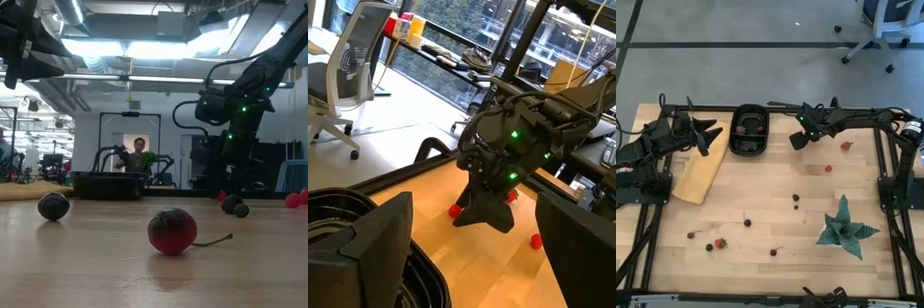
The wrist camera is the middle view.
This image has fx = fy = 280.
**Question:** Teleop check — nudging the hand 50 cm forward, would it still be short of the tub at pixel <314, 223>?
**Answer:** no

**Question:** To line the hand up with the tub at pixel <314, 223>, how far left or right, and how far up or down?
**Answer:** About 17.9 cm left and 14.8 cm down.

